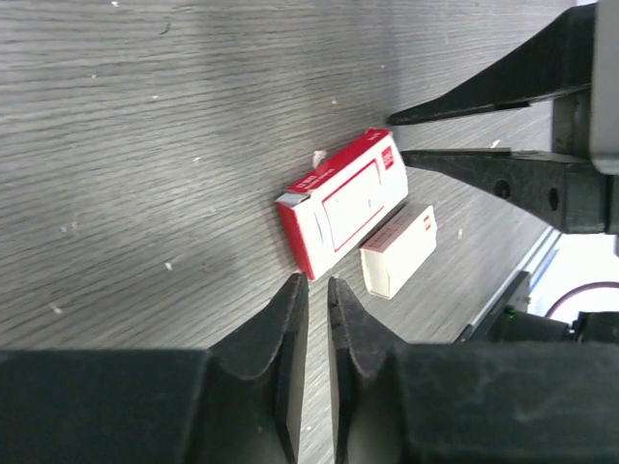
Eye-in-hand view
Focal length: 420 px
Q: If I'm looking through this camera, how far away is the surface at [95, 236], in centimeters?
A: 12.1cm.
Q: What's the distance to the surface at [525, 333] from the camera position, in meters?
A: 0.399m.
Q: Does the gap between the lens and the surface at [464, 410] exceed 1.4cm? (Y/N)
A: Y.
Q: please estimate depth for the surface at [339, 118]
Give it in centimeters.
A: 19.5cm.
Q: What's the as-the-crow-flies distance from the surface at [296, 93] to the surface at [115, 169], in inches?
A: 3.2in.
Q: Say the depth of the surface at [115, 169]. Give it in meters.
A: 0.123m.
